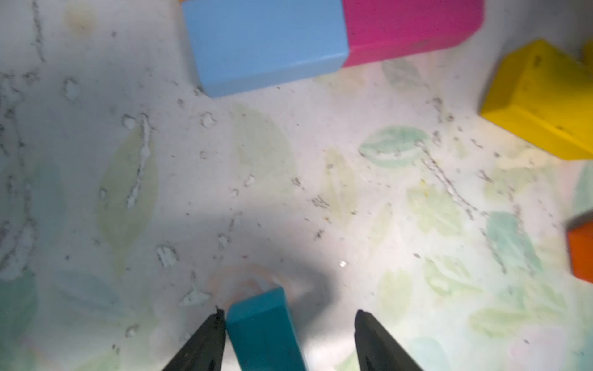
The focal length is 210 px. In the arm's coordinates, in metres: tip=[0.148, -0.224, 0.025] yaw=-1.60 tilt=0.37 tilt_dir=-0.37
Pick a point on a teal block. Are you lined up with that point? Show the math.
Teal block: at (263, 333)
Spot straight below the gripper: (291, 311)
Offset right in the image: about -0.013 m
Offset up in the image: about -0.004 m
Image right, in the arm's axes = (cos(yaw), sin(yaw)) = (cos(-1.60), sin(-1.60)) = (-0.029, -1.000)
Image up, in the arm's axes = (-sin(yaw), cos(yaw)) = (1.000, -0.029)
Move = offset right * image right + offset up * image up = -0.013 * (-0.029, -1.000) + (-0.004) * (1.000, -0.029) = (-0.004, 0.013) m
Goal = tip + move = (0.148, -0.224) + (-0.004, 0.013) = (0.144, -0.211) m
Distance to move = sqrt((-0.004)^2 + 0.013^2) = 0.014 m
Lined up (within 0.02 m)? 0.014 < 0.02, so yes
